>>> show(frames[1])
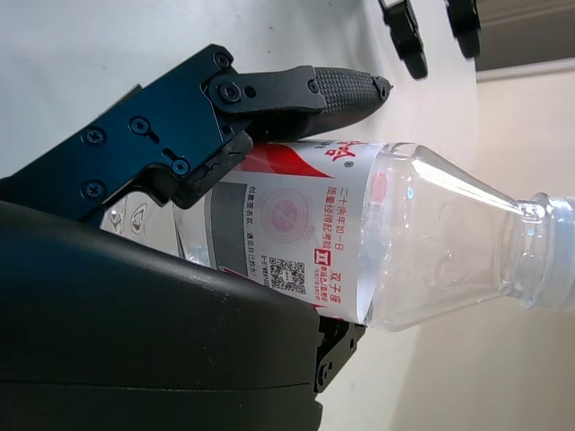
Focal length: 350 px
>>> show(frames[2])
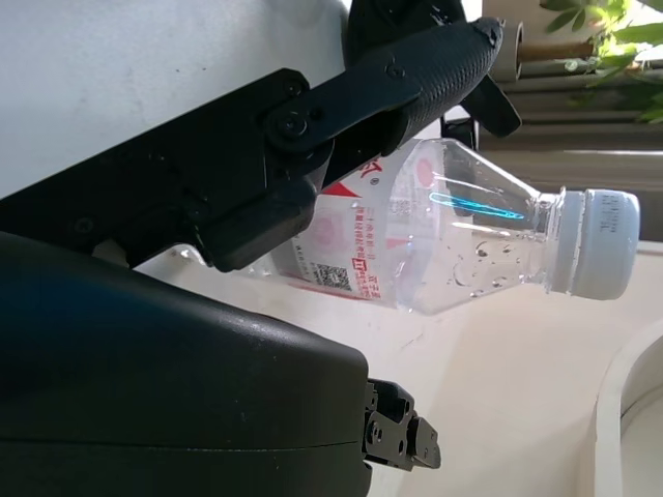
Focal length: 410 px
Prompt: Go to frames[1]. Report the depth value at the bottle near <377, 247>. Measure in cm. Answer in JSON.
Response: {"value_cm": 8.6}

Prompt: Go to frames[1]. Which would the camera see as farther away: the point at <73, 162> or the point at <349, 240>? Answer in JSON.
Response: {"value": "point at <349, 240>"}

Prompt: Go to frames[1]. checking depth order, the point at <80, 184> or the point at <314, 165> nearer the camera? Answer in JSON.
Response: {"value": "point at <80, 184>"}

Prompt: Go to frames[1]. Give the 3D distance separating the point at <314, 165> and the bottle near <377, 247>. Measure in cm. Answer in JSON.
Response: {"value_cm": 2.7}

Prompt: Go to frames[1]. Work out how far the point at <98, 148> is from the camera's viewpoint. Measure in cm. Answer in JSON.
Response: {"value_cm": 6.8}

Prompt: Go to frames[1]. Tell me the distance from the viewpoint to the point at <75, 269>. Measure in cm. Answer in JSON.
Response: {"value_cm": 5.1}

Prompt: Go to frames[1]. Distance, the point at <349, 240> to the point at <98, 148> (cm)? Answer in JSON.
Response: {"value_cm": 5.8}

